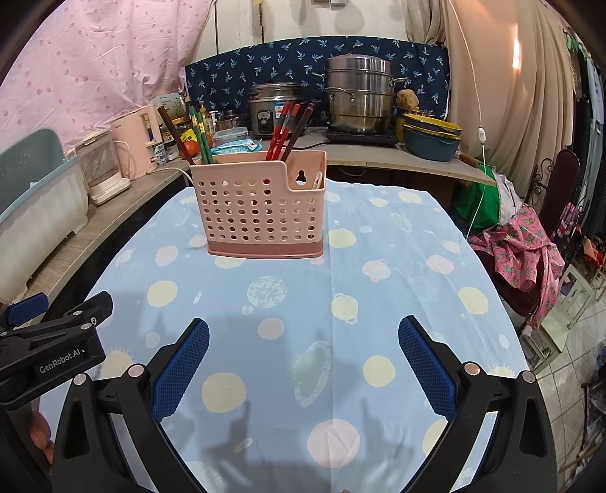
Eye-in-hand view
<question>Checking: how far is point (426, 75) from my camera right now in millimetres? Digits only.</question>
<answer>774</answer>
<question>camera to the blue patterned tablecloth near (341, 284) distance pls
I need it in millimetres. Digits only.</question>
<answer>302</answer>
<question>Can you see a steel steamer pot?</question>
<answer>Yes</answer>
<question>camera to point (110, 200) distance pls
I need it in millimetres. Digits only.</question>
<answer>506</answer>
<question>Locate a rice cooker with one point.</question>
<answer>(271, 110)</answer>
